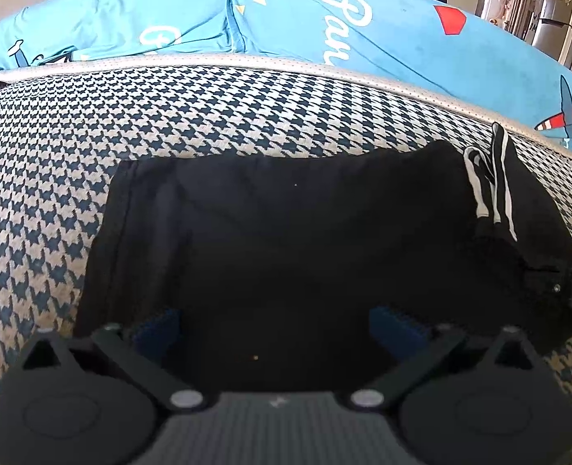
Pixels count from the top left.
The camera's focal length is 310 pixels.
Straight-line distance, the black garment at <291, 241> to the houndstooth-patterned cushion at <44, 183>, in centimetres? 24.0 centimetres
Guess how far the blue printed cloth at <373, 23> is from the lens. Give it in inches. 14.8 inches
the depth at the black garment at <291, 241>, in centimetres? 19.5 centimetres
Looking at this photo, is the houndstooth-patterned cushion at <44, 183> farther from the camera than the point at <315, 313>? Yes
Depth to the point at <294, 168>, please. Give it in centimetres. 24.6 centimetres
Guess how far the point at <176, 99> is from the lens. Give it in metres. 0.324 metres
